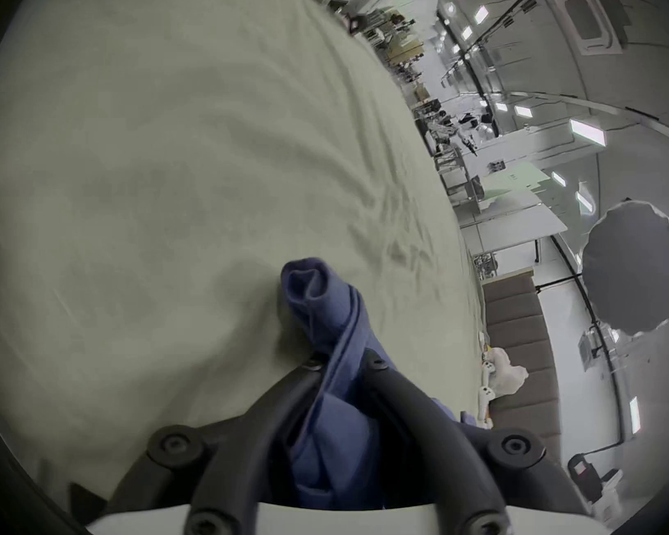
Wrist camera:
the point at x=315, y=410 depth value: 71 mm
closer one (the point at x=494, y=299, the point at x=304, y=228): the point at x=304, y=228
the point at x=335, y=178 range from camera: 214 mm
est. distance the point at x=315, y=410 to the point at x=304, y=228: 123 mm
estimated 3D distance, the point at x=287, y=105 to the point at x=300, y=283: 165 mm
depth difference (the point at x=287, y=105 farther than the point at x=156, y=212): 89 mm
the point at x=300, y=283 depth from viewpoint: 119 mm
